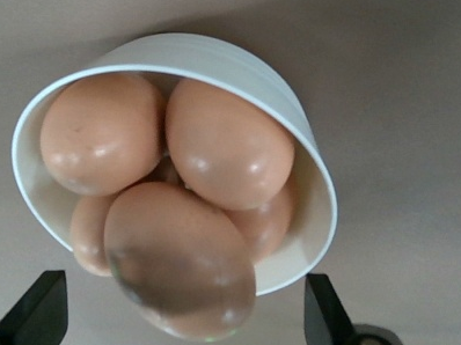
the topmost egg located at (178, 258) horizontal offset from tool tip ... Left 3 mm.
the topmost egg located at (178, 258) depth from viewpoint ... 147 mm.
